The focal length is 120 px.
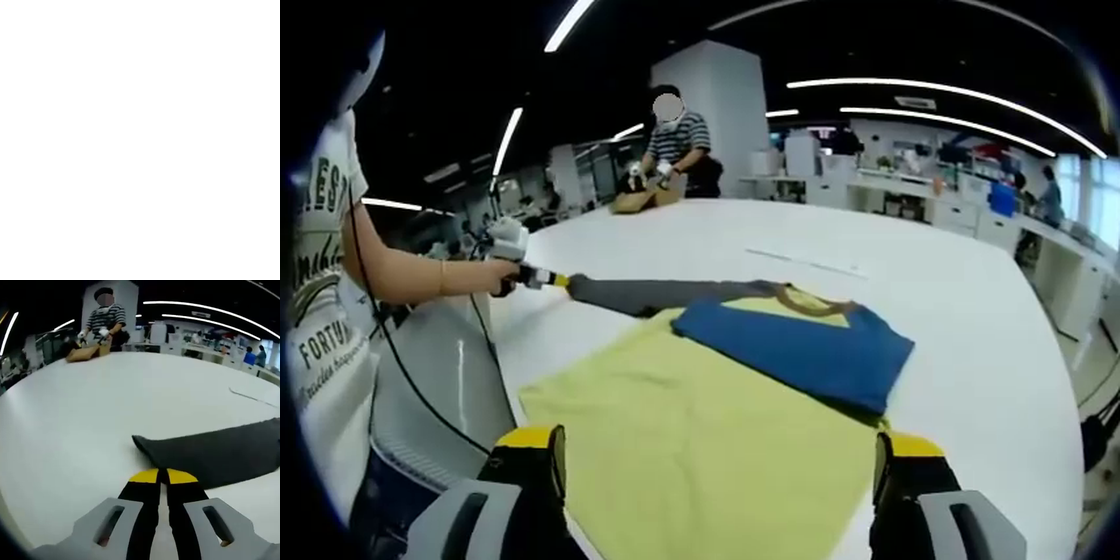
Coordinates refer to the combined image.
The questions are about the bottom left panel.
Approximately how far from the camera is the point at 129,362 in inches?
25.14

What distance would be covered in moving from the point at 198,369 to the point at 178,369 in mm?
137

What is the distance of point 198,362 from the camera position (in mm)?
716

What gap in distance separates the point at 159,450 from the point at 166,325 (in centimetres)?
239.9

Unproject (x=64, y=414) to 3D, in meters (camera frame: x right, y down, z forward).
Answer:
(-0.193, -0.012, 0.269)

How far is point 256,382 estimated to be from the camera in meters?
0.510

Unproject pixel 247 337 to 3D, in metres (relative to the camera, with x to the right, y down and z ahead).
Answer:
(4.672, -3.864, 3.034)

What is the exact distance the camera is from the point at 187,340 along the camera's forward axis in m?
4.306

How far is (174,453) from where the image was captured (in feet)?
0.551

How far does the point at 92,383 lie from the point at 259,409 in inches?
22.99

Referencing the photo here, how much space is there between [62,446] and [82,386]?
0.273 meters

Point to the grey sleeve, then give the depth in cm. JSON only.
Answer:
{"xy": [215, 455], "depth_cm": 16.0}

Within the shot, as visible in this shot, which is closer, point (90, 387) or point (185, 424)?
point (185, 424)

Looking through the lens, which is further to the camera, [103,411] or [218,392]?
[218,392]

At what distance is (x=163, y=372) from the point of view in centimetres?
49.5

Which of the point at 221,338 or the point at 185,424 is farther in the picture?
the point at 221,338

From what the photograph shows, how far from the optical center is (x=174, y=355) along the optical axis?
85.3 centimetres

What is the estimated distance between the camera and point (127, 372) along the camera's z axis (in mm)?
502
